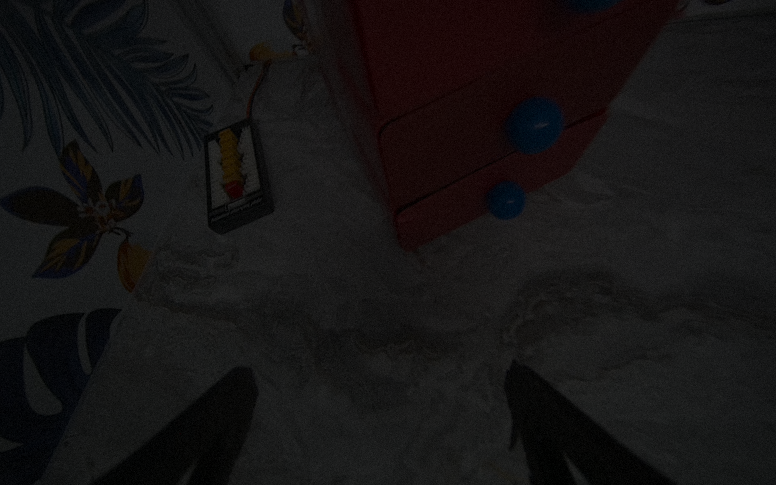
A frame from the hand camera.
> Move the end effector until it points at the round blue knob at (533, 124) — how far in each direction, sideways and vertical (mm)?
88mm to the right / 68mm up.
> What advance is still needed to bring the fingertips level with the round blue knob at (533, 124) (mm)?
103mm.
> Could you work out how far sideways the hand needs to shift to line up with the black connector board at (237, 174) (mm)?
169mm to the left.
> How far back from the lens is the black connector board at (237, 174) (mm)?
319mm.
